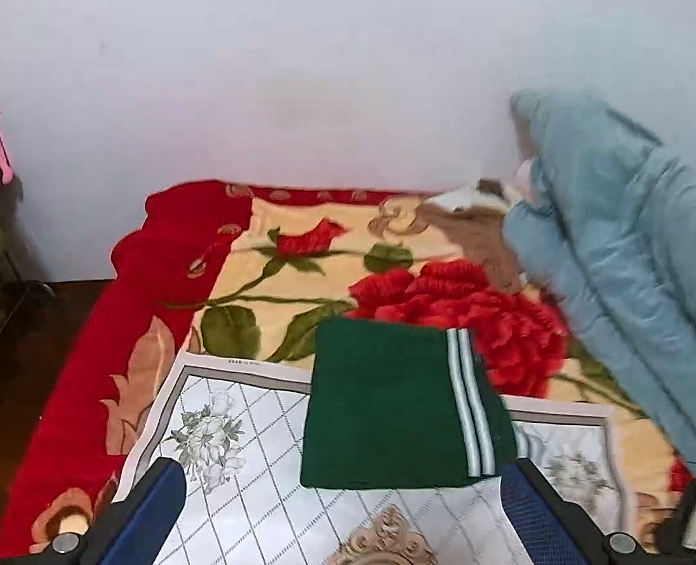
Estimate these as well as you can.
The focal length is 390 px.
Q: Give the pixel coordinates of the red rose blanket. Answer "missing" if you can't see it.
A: (401, 271)
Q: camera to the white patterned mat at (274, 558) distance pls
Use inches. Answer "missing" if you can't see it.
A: 16
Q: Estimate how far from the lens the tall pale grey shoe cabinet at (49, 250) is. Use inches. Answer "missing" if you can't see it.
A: missing
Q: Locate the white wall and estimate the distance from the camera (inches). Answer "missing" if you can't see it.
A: (274, 44), 34 inches
